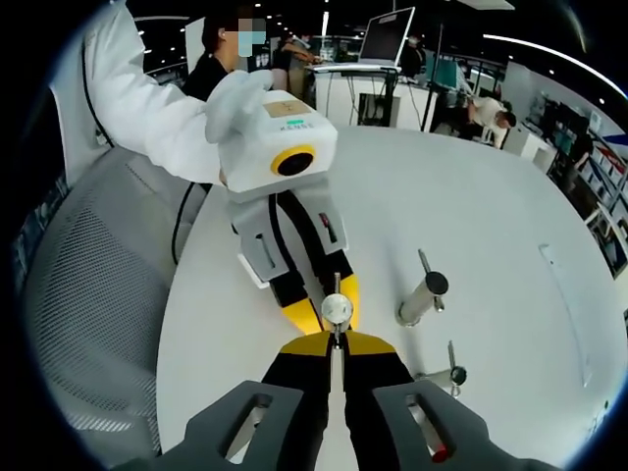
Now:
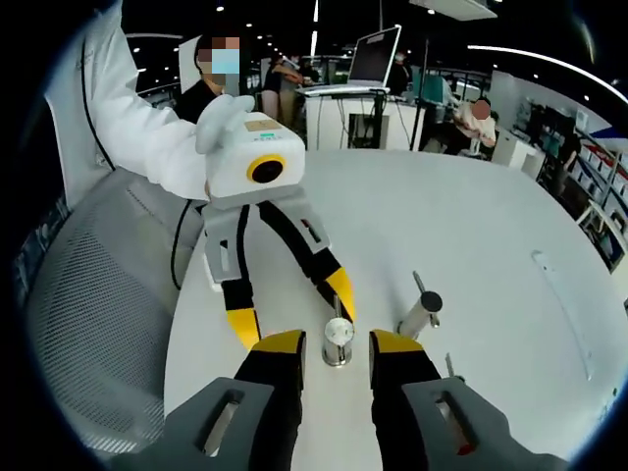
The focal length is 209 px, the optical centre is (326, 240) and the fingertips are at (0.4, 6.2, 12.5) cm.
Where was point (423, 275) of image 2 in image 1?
[428, 254]
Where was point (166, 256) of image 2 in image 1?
[167, 233]
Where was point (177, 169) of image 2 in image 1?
[184, 154]
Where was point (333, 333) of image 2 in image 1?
[330, 311]
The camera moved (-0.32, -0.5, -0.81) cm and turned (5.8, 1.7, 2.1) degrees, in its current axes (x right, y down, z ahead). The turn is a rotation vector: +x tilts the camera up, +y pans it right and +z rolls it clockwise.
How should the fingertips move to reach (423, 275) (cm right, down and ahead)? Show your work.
Same point in image 1: (428, 254)
Lens distortion: small
Without the rotation = (428, 254) rotated by (-5.8, -1.7, -2.1) degrees = (422, 271)
Disparity in y = 271 - 275 = -4 px, too small to triangulate
Depth by eye ≈ 22.9 cm
Right of the camera ≈ 11.6 cm
Down from the camera ≈ 4.2 cm
From the fingertips = (right, down, depth) - fingertips = (11.6, 4.2, 22.9) - (0.4, 6.2, 12.5) = (11.2, -2.0, 10.4) cm
Between the fingers? no
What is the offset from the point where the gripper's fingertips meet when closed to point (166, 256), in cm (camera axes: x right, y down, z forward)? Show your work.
Same point in image 1: (167, 233)
Lens distortion: too large to triangulate
Depth by eye ≈ 23.3 cm
Right of the camera ≈ -23.0 cm
Down from the camera ≈ 2.4 cm
From the fingertips = (right, down, depth) - fingertips = (-23.0, 2.4, 23.3) - (0.4, 6.2, 12.5) = (-23.4, -3.8, 10.8) cm
Between the fingers? no
